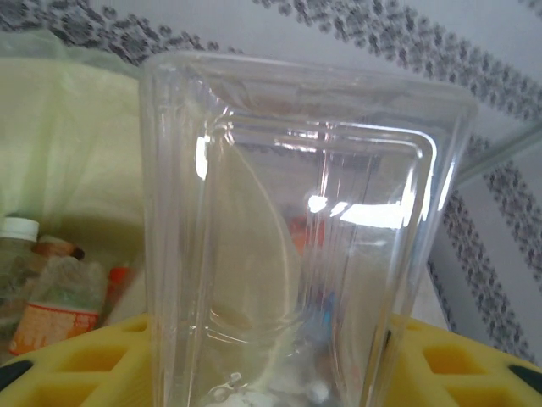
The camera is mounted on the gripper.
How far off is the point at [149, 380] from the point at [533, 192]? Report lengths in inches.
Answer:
33.2 inches
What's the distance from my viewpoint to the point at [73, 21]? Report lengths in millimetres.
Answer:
Its depth is about 361 millimetres.
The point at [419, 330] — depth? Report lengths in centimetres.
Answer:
7.8 centimetres.
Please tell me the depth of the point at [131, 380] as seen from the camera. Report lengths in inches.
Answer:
Its depth is about 2.7 inches.
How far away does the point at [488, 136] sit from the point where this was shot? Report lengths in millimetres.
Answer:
Roughly 694 millimetres from the viewpoint.
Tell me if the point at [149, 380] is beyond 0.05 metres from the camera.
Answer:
yes
